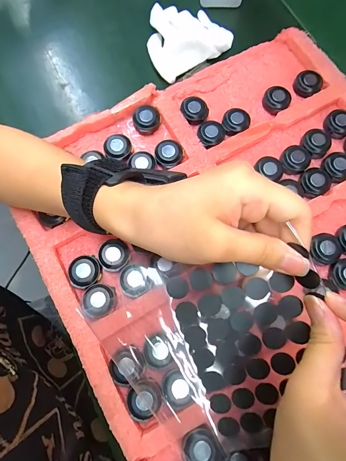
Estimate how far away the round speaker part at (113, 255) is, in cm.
26.6
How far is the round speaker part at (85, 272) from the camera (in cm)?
26.5
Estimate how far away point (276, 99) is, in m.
0.308
